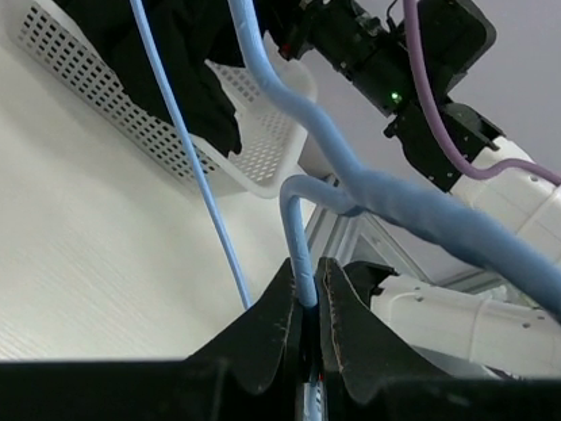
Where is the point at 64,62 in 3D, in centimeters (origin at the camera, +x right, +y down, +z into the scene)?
(-21.4, -14.6, 53.1)

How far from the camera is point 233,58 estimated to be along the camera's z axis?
0.513m

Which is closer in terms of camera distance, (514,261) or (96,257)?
(514,261)

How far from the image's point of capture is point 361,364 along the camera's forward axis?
7.7 cm

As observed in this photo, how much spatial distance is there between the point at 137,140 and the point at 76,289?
183 millimetres

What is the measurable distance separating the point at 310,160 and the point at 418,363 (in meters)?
0.780

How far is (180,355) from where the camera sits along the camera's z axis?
1.755 ft

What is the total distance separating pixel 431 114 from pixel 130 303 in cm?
33.0

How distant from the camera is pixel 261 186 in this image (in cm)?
59.6

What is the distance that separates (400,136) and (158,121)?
0.249 metres

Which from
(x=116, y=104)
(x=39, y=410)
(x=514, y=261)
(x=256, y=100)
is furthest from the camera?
(x=256, y=100)

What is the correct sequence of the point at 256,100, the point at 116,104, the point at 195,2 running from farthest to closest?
the point at 256,100, the point at 116,104, the point at 195,2

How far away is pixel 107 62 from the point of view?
1.607ft

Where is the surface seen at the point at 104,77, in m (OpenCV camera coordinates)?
(-0.170, -0.129, 0.520)

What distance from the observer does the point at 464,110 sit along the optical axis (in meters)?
0.457

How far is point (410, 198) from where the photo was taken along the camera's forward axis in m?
0.097

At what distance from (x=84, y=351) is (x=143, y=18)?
298mm

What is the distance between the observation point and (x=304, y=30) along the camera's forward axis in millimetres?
468

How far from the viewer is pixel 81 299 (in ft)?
1.598

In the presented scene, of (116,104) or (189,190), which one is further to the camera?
(189,190)

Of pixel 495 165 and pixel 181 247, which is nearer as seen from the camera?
pixel 495 165

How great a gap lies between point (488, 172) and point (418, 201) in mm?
353

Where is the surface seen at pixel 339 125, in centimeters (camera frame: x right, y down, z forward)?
(9.2, -13.1, 80.4)
